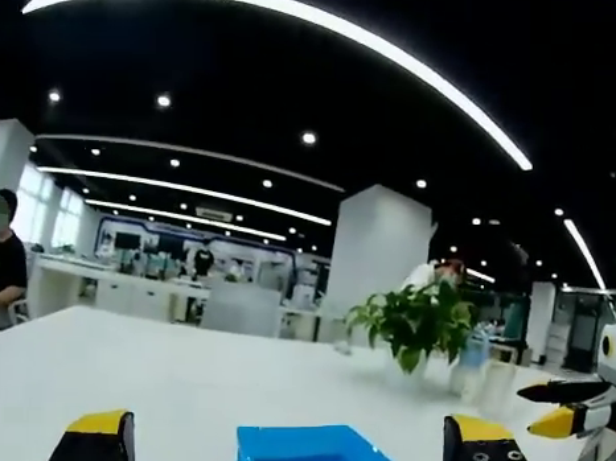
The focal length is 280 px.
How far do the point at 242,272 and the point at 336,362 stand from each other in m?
4.10

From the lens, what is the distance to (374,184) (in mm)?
3742

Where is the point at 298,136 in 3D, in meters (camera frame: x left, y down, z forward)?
(0.102, -1.096, 3.115)

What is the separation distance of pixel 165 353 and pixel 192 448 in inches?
17.18

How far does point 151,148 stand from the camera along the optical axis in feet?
11.45

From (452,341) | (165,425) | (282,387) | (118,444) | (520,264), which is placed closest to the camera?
(118,444)

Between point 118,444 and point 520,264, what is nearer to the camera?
point 118,444

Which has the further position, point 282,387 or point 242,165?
point 242,165

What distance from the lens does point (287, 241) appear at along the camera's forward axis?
5127 millimetres

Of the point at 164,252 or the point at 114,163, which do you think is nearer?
the point at 114,163

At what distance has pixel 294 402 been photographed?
0.50m

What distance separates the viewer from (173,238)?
15.473 ft

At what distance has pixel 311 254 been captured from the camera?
205.32 inches

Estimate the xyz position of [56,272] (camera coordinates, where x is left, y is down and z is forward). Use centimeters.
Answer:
(278.8, 30.5, 214.3)

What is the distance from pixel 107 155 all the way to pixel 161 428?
4.73 metres

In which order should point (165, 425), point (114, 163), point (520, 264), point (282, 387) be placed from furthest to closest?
point (114, 163) → point (520, 264) → point (282, 387) → point (165, 425)

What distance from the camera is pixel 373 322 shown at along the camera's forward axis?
802mm

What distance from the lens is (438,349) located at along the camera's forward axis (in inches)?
26.53

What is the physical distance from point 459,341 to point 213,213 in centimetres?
475.0

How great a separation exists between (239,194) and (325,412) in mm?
4655

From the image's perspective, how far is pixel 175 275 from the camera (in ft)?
14.82

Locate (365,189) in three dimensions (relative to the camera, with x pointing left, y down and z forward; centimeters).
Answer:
(-80.5, -59.1, 386.2)

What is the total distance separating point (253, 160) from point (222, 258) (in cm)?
197.6
